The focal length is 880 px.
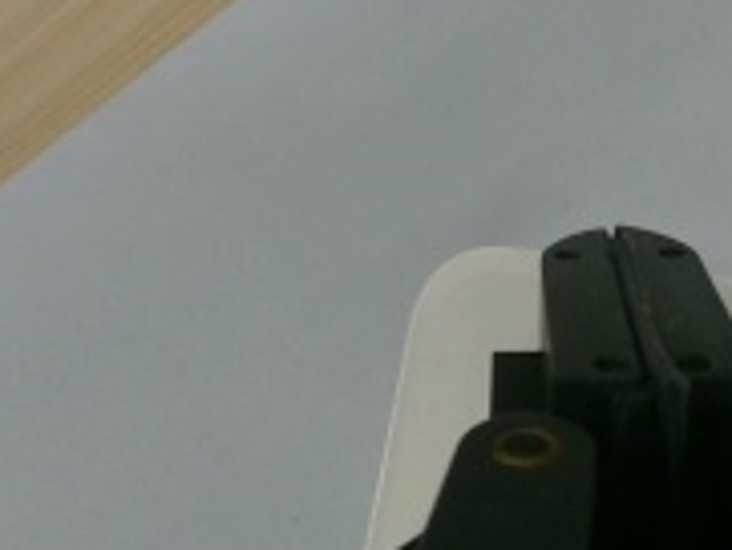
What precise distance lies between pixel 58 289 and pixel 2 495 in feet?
0.138

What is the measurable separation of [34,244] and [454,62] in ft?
0.328

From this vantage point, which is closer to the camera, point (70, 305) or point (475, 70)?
point (475, 70)

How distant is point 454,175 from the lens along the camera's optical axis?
0.157 metres

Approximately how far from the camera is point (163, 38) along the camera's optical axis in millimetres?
225

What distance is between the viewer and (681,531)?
7.5 centimetres

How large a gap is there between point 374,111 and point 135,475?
0.082m

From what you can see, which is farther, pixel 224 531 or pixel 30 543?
pixel 30 543

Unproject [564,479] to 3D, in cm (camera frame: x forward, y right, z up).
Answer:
(6.6, 1.5, -1.6)

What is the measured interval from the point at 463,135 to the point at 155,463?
3.33 inches

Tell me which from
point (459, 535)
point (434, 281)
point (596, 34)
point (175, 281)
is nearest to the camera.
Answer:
point (459, 535)

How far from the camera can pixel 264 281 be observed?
0.566 ft

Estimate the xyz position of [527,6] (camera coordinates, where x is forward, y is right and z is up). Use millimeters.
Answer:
(155, 29, 49)

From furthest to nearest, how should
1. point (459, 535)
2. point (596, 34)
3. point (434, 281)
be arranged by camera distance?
point (596, 34) → point (434, 281) → point (459, 535)

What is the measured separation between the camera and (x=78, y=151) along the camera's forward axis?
0.662ft

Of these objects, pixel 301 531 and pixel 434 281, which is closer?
pixel 434 281

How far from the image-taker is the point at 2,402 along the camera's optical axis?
19.9cm

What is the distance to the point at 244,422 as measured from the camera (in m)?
0.169

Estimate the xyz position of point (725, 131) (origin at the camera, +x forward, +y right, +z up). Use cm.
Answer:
(13.4, 5.8, 2.3)

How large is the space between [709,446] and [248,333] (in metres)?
0.111

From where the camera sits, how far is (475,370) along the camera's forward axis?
11.6 cm

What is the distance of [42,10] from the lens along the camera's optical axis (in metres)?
0.248
